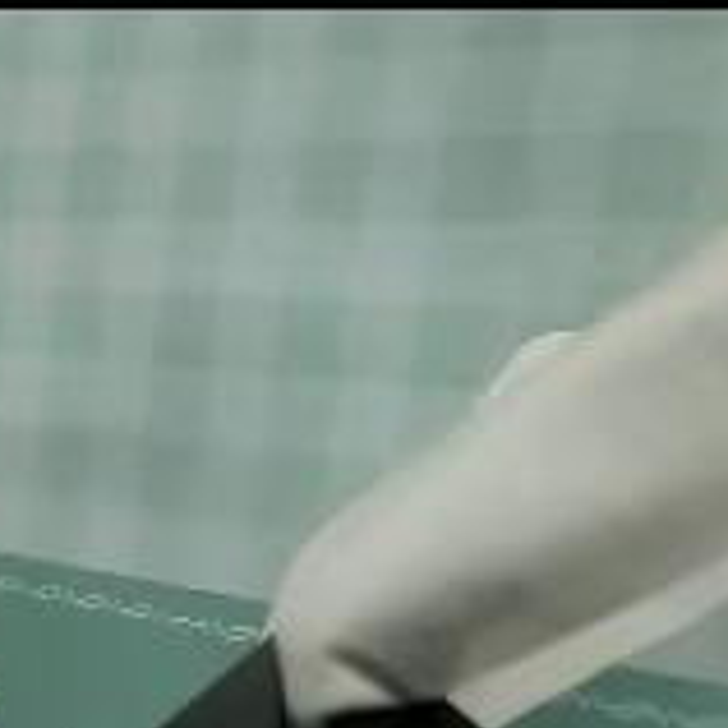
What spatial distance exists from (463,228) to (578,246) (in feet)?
0.182

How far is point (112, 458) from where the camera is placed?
597mm

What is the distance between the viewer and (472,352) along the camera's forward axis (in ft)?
1.646

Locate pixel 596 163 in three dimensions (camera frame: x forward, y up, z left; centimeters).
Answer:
(47.8, 8.7, -10.1)

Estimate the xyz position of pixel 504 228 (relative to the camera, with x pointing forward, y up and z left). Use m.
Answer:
(0.496, 0.062, -0.064)

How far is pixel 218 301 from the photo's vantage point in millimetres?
567

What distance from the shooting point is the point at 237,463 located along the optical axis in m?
0.559

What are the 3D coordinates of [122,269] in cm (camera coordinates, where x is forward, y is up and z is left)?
(59.7, 5.3, 13.7)

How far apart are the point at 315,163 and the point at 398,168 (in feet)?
0.153

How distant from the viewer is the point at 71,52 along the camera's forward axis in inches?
24.35

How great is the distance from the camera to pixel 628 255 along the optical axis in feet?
1.545

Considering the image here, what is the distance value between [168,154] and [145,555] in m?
0.223

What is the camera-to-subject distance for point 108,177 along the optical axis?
603mm

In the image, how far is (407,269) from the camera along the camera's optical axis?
1.697ft

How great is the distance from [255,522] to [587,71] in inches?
10.68

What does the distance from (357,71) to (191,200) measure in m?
0.114

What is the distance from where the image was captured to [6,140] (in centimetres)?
64.0

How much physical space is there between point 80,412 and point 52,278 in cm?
8.1
